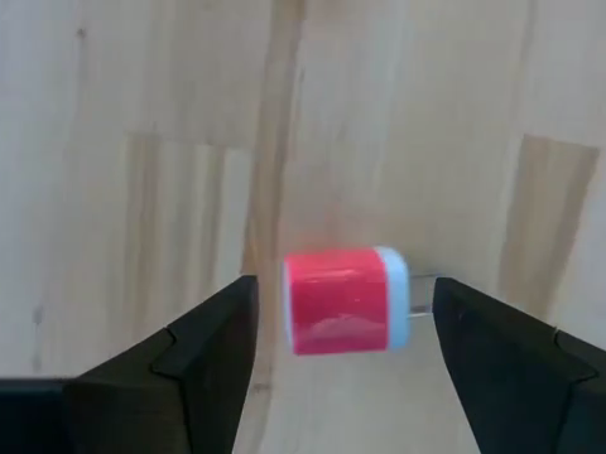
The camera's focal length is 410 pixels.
camera to point column 371, row 173 distance pls
Answer: approximately 14.2 cm
Pick the nearer of point column 582, row 228 and point column 70, row 46.
Answer: point column 70, row 46
From the camera's point of view, how much farther is point column 287, row 409 than point column 539, row 387?
Answer: approximately 8.5 cm
Is it more than 9.3 cm from the camera to point column 592, row 236?
Answer: yes
I'd like to know the distance between point column 287, row 409 and point column 371, row 173.
Answer: approximately 9.0 cm
